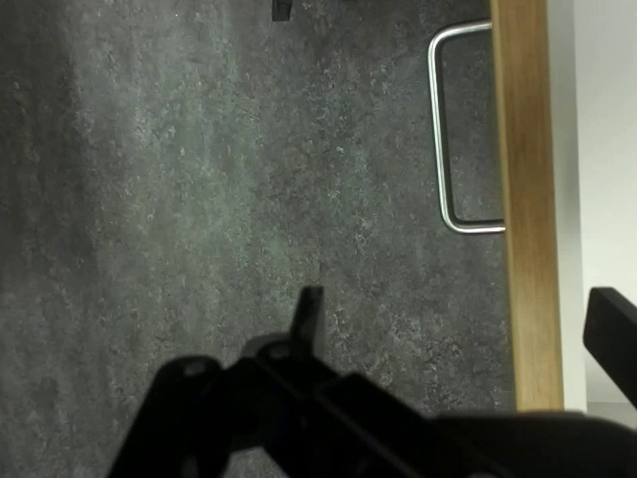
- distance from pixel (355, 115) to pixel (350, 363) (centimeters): 57.6
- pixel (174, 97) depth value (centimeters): 115.0
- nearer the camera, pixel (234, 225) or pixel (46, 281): pixel (234, 225)
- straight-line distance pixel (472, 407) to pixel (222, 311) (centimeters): 64.6
